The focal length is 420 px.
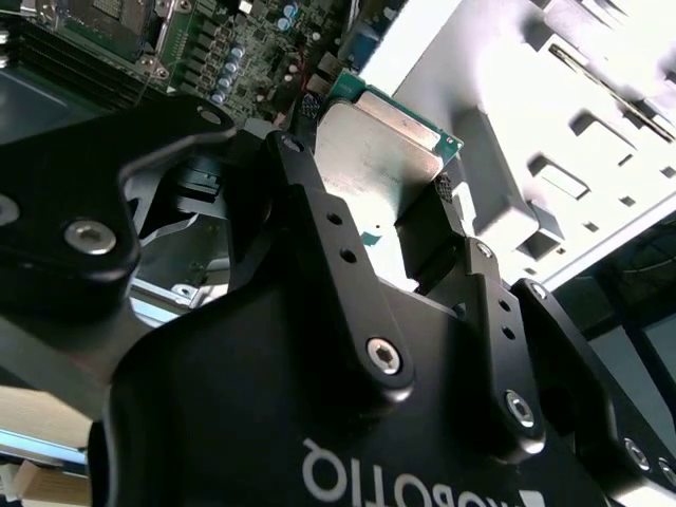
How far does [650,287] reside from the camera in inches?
60.85

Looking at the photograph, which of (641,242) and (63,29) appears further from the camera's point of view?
(641,242)

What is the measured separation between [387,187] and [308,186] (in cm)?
5.4

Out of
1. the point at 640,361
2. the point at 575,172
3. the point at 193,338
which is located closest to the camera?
the point at 193,338

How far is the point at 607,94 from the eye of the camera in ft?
1.062

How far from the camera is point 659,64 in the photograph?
30.5cm

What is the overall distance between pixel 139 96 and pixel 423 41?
263 mm

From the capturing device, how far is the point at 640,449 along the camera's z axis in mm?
91

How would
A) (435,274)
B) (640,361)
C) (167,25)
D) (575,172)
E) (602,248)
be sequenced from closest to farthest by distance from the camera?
(435,274)
(167,25)
(575,172)
(602,248)
(640,361)

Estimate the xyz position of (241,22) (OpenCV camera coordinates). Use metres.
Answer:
(-0.066, -0.161, 0.291)

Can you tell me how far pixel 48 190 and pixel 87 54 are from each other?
31.6 centimetres

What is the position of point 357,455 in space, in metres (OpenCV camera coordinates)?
(0.003, 0.031, 0.063)

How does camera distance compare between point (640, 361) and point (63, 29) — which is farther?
point (640, 361)

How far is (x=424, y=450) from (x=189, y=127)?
0.280 feet

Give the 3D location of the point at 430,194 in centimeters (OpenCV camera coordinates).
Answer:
(3.4, -2.1, 15.0)

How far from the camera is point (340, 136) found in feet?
0.457

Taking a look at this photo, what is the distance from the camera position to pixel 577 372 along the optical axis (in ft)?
0.348

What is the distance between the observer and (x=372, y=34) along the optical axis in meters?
0.192

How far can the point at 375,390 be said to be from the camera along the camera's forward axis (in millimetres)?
64

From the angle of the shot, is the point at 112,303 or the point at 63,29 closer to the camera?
the point at 112,303

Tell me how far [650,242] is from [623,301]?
230 millimetres

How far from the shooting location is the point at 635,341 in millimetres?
1341

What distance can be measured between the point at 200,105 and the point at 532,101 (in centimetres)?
30.4
